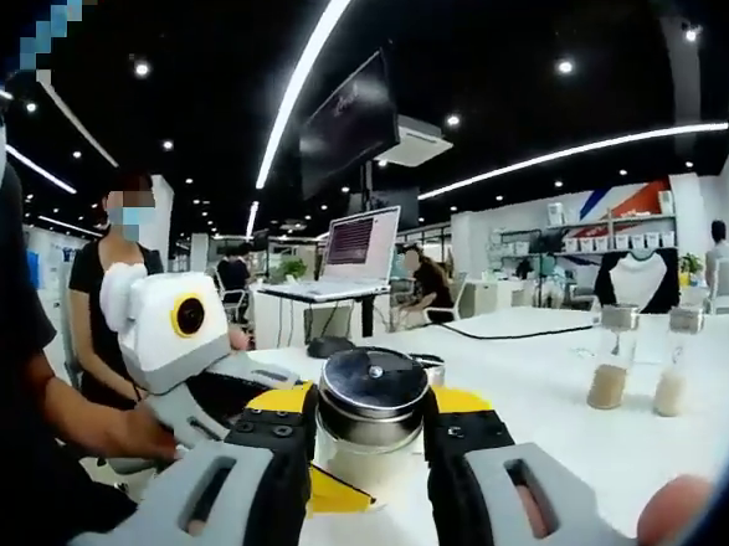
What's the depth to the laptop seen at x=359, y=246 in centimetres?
84.6
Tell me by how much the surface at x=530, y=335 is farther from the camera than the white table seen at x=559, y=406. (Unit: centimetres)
31.8
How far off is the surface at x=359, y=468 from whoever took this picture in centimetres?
9.0
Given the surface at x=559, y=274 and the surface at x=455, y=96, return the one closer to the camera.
surface at x=455, y=96
